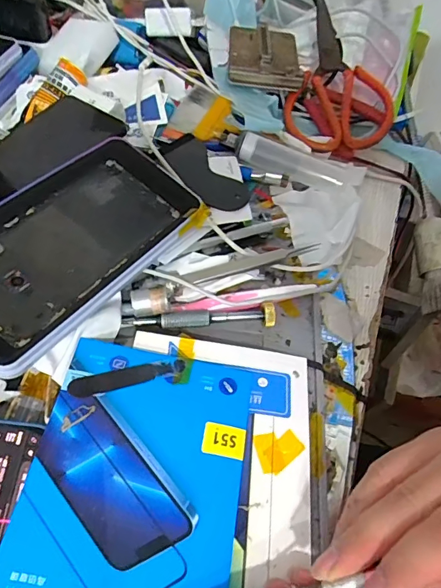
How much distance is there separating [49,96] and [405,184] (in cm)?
35.7

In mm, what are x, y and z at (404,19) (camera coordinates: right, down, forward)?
(210, -315, 502)

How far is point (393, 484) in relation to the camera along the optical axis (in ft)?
0.70

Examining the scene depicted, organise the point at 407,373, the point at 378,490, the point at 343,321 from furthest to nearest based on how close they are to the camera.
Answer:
1. the point at 407,373
2. the point at 343,321
3. the point at 378,490

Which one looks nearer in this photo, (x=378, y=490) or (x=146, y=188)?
(x=378, y=490)

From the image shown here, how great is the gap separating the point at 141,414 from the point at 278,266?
6.40 inches

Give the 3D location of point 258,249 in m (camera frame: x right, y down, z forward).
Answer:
(0.032, -0.038, 0.369)

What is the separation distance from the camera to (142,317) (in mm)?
301

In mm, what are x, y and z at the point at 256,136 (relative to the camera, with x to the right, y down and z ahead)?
(33, -144, 398)

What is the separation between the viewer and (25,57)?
0.44 m

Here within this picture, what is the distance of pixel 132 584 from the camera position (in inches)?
8.27

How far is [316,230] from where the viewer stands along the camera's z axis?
1.247 ft

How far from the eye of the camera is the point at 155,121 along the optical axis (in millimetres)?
423

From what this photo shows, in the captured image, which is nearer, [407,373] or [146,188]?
[146,188]

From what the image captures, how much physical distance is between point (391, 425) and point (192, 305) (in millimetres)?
882

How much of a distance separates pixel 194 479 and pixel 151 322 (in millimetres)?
110

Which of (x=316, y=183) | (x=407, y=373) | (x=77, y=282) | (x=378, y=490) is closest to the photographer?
(x=378, y=490)

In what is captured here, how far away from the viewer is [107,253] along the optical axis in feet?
1.00

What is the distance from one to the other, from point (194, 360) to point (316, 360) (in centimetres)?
8.9

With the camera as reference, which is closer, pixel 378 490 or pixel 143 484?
pixel 378 490

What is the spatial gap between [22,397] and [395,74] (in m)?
0.49

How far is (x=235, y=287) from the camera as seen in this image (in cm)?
33.9

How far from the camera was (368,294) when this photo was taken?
0.35 meters
